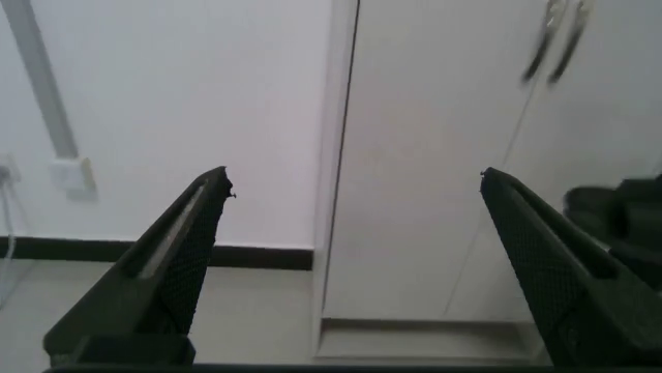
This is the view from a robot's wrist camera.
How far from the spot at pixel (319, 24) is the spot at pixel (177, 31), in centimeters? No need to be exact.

I get 23 centimeters.

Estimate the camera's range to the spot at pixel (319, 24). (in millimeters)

556 millimeters, roughly.

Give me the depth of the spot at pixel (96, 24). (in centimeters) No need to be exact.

Estimated at 54 centimeters.

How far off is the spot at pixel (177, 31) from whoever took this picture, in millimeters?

It's roughly 551 millimeters from the lens.

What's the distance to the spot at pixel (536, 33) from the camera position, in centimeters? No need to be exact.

Around 36 centimeters.

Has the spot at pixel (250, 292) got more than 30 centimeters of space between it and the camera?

Yes

